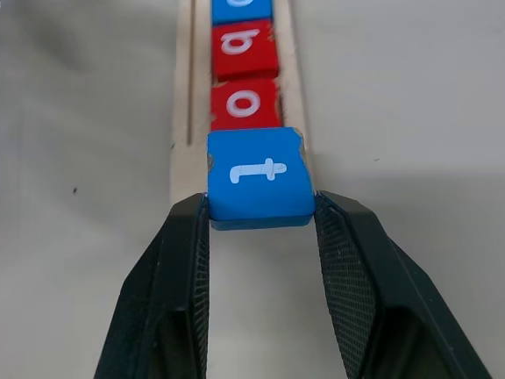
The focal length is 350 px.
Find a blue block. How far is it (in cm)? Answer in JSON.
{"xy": [260, 188], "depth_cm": 9.8}
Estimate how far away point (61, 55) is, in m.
0.198
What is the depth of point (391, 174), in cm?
14.8
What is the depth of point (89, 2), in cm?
21.3
